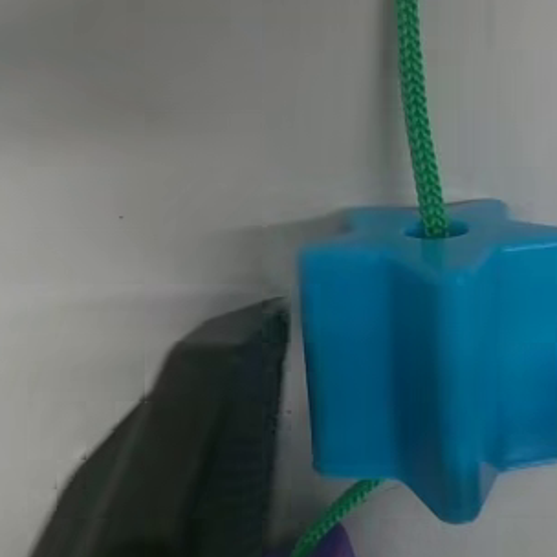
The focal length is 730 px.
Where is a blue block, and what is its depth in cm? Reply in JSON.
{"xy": [442, 341], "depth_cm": 7.8}
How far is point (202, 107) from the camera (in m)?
0.097
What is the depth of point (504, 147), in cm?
10.0
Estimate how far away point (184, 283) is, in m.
0.102
